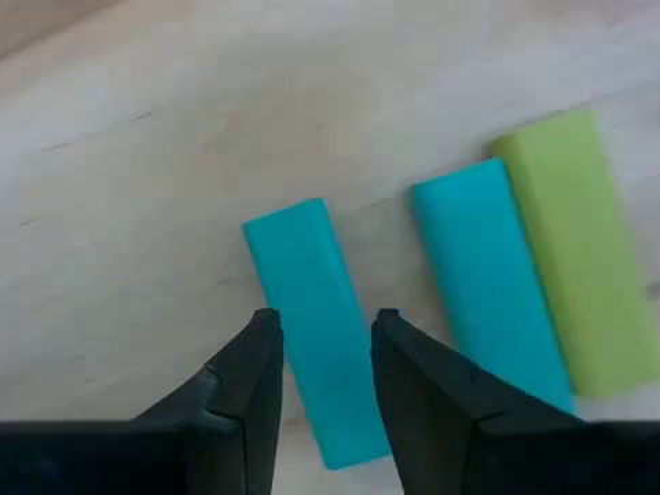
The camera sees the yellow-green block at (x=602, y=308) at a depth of 11.8 cm.
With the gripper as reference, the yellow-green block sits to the right.
